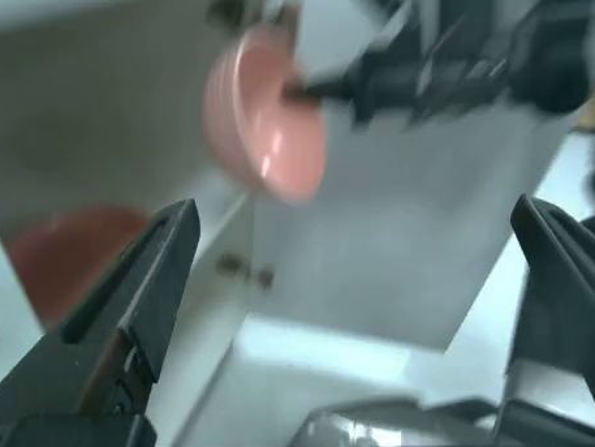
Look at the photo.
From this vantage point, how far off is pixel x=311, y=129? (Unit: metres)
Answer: 0.465 metres
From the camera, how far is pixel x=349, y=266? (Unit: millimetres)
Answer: 725 millimetres
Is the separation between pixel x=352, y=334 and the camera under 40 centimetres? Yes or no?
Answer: No
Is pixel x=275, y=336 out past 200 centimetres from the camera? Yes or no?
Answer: No
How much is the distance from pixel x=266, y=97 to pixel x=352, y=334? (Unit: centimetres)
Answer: 53.6 centimetres
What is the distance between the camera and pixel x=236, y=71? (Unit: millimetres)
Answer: 361 millimetres
